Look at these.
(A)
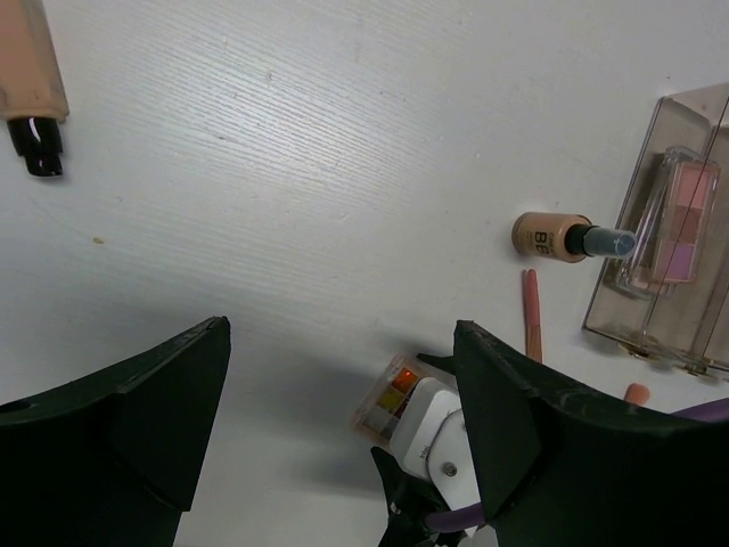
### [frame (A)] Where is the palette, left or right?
right

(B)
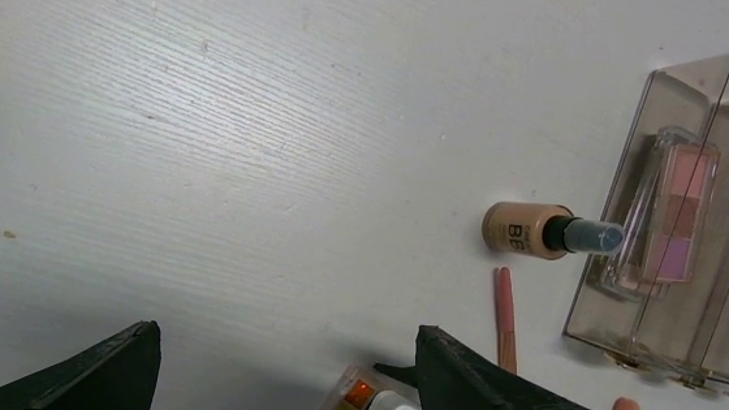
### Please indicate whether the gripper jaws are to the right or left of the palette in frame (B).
left

